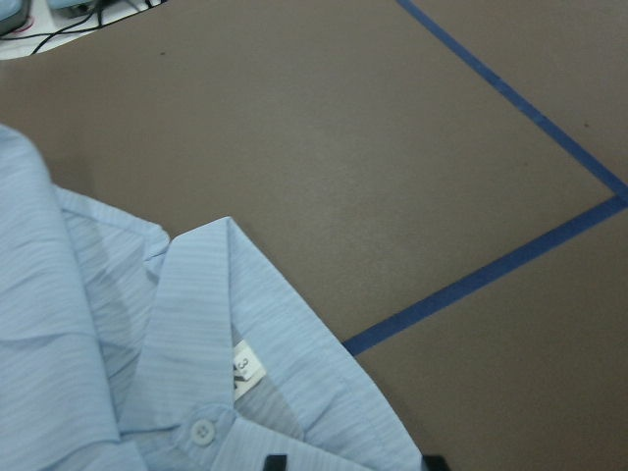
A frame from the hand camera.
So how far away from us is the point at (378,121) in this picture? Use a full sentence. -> Seen from the camera, the point at (378,121) lies at a depth of 337 mm.
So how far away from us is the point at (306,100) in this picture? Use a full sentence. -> Seen from the camera, the point at (306,100) lies at a depth of 358 mm.
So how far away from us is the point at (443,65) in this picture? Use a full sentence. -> Seen from the camera, the point at (443,65) lies at a depth of 359 mm.
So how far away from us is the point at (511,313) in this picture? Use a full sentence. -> Seen from the camera, the point at (511,313) lies at a depth of 247 mm.
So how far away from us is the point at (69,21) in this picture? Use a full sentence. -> Seen from the camera, the point at (69,21) lies at a depth of 656 mm.
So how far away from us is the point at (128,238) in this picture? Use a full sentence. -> Seen from the camera, the point at (128,238) lies at a depth of 310 mm.
